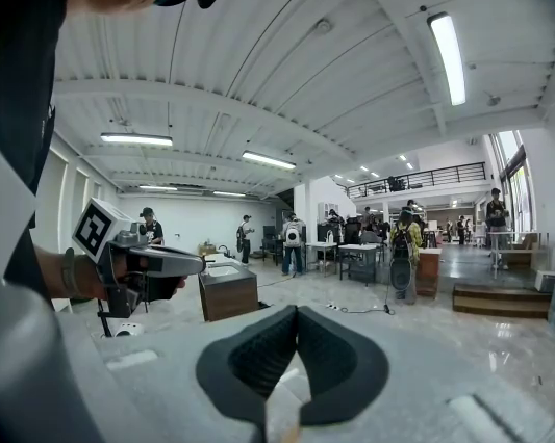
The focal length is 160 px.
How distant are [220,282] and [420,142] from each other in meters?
3.741

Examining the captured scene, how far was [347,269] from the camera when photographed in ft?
11.207

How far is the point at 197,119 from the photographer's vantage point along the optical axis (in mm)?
2135

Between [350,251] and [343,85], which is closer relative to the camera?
[343,85]

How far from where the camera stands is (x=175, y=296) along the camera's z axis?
2542mm

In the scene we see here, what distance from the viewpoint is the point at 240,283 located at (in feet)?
4.463

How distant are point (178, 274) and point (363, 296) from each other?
2.889 meters

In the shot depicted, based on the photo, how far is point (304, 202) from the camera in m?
5.032

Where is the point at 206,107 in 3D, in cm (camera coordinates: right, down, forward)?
(-91.0, -142.4, 167.9)

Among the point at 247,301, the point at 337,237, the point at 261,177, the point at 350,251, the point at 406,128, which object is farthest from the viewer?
the point at 261,177

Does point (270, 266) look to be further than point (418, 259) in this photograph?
Yes

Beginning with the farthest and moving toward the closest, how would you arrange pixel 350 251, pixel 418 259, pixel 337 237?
pixel 337 237
pixel 350 251
pixel 418 259

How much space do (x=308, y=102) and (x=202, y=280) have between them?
249.1 cm

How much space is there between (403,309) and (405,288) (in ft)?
1.006

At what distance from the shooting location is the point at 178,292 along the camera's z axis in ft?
8.981

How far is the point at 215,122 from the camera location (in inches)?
89.07

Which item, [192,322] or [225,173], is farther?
[225,173]

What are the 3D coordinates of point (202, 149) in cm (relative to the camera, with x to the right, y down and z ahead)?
(-161.6, -154.2, 309.7)

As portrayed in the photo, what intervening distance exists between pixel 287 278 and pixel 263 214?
2914 millimetres

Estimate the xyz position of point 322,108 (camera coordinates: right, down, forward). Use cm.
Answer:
(61.8, -165.9, 197.0)

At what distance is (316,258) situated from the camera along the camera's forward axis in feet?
14.208

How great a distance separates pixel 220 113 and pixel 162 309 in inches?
122.94

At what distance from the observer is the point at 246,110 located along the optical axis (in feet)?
6.242
